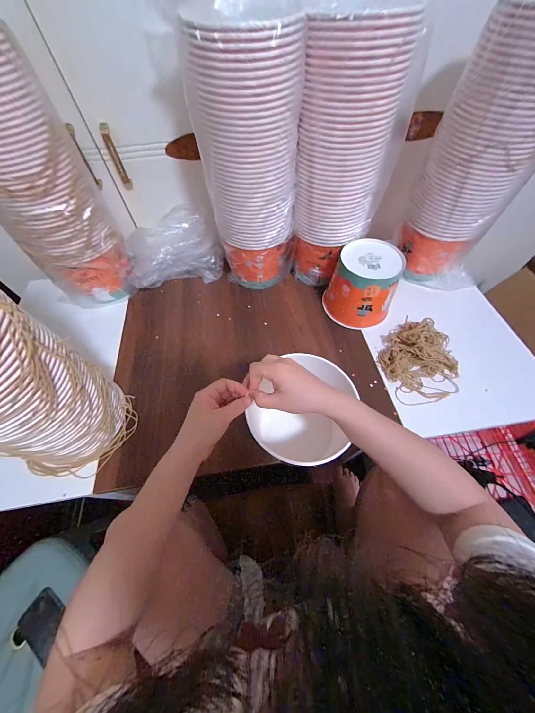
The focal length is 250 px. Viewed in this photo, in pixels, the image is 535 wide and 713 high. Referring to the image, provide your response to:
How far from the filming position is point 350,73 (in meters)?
0.34

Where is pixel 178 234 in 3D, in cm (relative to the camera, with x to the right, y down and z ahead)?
(-20.5, -28.1, 58.0)

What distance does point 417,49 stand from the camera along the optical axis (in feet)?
1.14

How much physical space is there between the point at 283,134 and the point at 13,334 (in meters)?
0.46

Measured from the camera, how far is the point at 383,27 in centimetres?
30.6

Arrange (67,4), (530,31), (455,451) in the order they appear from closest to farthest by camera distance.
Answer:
(530,31) → (67,4) → (455,451)

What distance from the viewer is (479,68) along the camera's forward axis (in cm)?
37.8

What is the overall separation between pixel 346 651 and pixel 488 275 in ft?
4.27

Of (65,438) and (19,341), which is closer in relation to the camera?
(19,341)

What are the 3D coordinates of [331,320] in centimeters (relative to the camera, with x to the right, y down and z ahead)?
(15.6, -8.8, 61.6)

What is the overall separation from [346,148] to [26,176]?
1.747 ft

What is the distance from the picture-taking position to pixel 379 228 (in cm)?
76.4

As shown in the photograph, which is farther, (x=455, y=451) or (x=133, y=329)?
(x=455, y=451)

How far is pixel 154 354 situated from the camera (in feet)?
1.85

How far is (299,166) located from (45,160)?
43.3 cm

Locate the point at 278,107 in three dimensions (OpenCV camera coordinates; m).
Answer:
(0.016, -0.364, 0.369)

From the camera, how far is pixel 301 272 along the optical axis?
2.160ft

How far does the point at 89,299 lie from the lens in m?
0.63

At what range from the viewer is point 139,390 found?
51.9 centimetres

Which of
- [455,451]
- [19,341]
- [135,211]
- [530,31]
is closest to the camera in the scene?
[19,341]

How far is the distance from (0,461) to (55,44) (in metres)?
0.79

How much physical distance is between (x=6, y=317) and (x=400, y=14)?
0.58 meters

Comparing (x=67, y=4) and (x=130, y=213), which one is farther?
(x=130, y=213)
